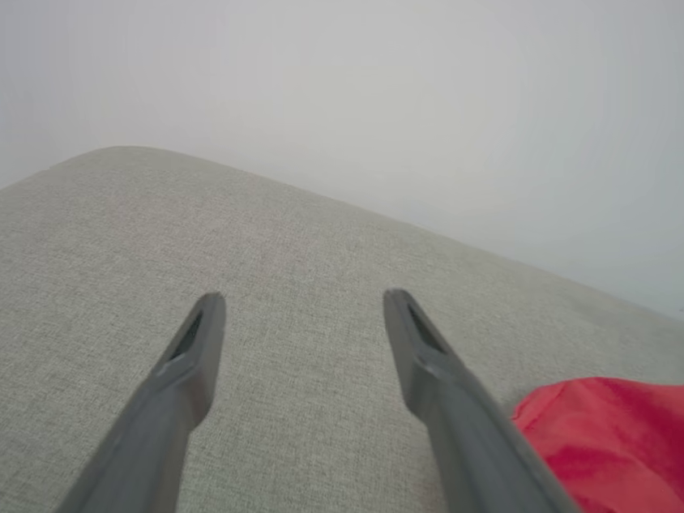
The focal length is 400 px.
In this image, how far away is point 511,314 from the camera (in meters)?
0.337

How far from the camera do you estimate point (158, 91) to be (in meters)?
0.555

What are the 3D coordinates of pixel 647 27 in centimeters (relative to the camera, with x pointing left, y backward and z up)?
(-37.9, -49.3, 28.4)

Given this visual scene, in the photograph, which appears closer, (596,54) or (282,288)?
(282,288)

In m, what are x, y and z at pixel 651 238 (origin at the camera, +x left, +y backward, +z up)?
(-0.483, -0.645, 0.028)

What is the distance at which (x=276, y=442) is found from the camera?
20.8cm

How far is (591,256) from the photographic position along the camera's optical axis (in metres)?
0.666

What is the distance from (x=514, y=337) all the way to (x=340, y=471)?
0.176 meters

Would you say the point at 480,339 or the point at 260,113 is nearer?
the point at 480,339

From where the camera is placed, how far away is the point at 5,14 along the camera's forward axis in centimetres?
50.4

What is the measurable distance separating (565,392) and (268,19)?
0.515 meters

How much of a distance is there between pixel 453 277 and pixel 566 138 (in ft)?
1.150

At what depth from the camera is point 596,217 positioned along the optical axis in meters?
0.632

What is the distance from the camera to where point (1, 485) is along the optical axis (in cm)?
16.3

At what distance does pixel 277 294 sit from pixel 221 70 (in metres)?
0.398

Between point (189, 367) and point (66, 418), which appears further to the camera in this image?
point (66, 418)

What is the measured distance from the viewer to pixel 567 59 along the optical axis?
51.5 centimetres
